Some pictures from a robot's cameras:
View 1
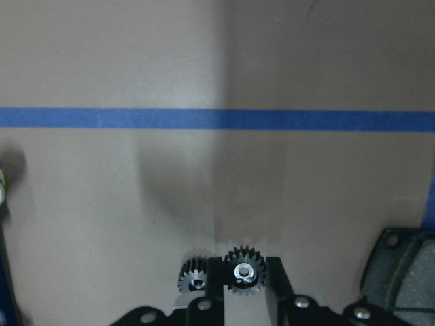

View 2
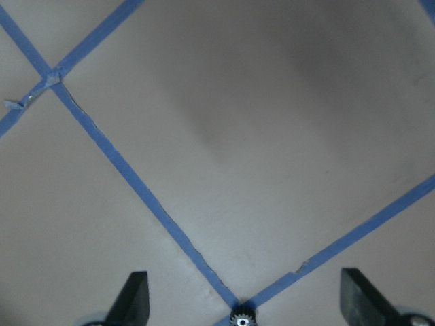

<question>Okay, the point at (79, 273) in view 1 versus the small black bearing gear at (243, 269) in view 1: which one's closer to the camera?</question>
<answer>the small black bearing gear at (243, 269) in view 1</answer>
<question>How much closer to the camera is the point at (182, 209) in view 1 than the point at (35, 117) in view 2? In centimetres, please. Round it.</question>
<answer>8 centimeters</answer>
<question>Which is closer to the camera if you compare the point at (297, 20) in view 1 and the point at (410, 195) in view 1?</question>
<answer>the point at (297, 20) in view 1</answer>
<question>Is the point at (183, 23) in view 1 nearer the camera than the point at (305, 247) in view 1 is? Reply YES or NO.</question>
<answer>YES</answer>
